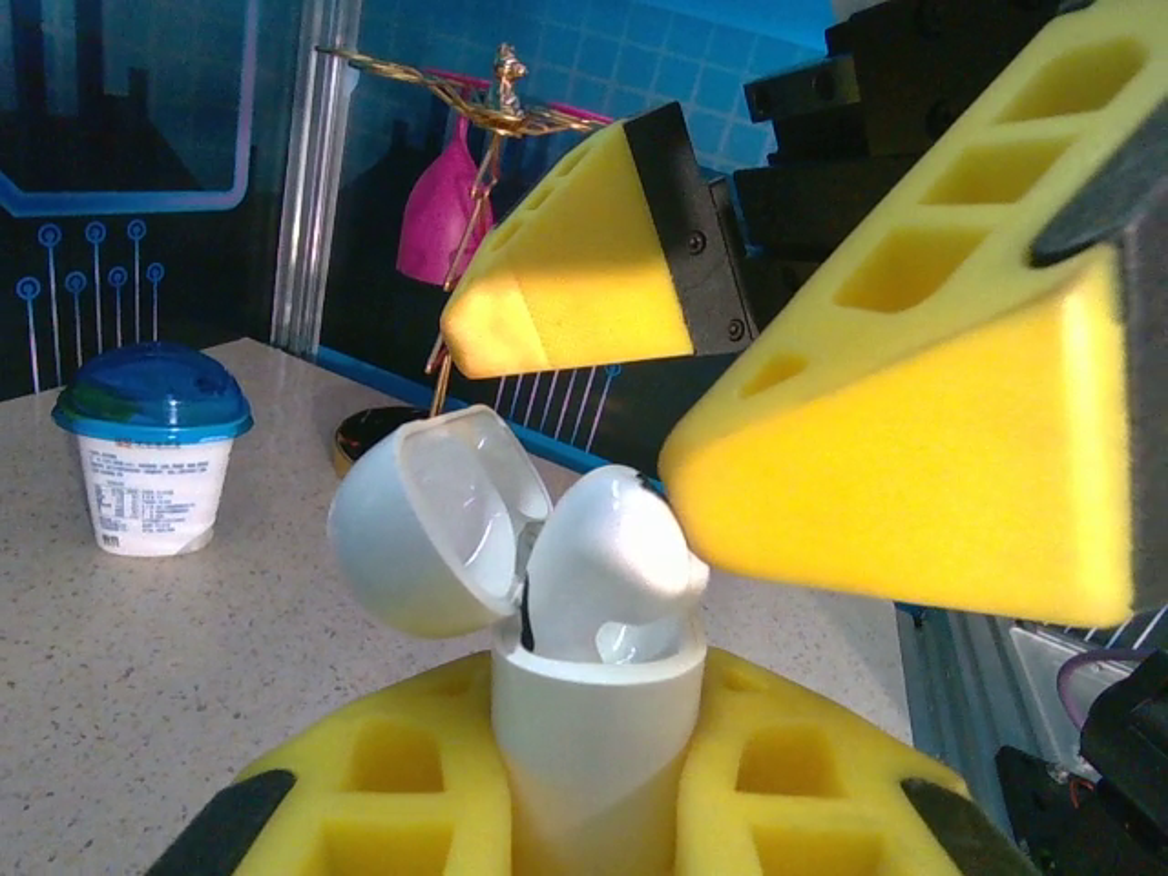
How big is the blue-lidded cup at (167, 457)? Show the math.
True span ≈ 12.8 cm
Edges: (128, 348), (199, 547)
Span in pixels = √((199 − 128)² + (547 − 348)²) = 211 px
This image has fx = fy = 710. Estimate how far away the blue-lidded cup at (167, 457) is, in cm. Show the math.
Distance = focal length × true span / span in pixels = 710 × 12.8 / 211 = 43.1 cm
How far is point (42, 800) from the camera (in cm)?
29.3
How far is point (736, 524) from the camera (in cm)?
6.7
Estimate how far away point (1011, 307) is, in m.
0.050
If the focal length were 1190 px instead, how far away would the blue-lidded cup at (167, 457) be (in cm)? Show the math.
Distance = focal length × true span / span in pixels = 1190 × 12.8 / 211 = 72.2 cm
